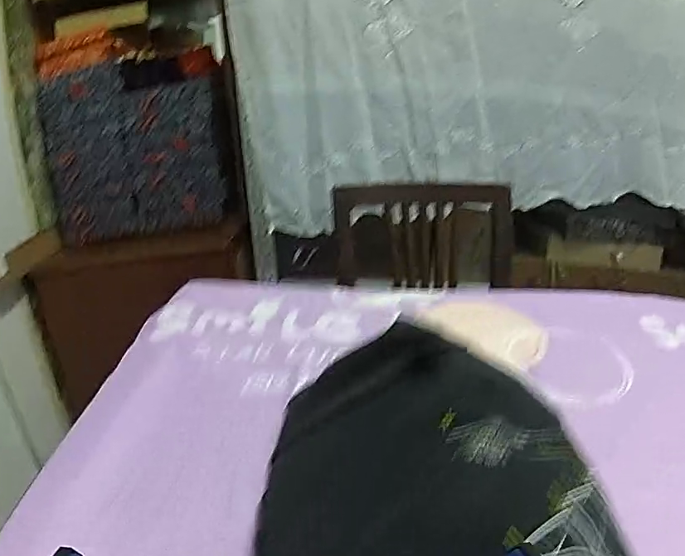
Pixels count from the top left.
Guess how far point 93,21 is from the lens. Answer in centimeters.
114.2 centimeters

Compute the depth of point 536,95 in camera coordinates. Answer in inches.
40.4 inches

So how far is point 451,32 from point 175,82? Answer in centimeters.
66.6 centimeters

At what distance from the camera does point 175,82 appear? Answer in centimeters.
118.7 centimeters

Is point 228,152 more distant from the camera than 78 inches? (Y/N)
N

